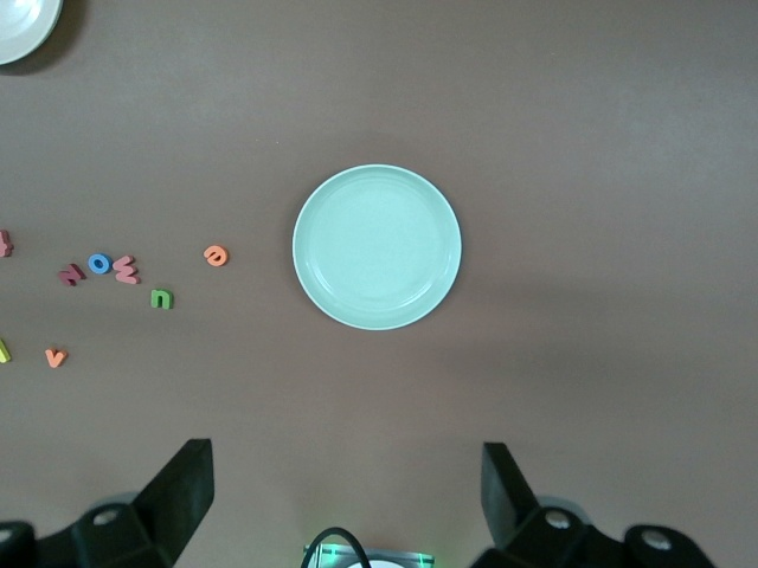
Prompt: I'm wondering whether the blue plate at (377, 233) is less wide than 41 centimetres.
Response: Yes.

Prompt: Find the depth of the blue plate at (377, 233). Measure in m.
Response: Maybe 0.556 metres.

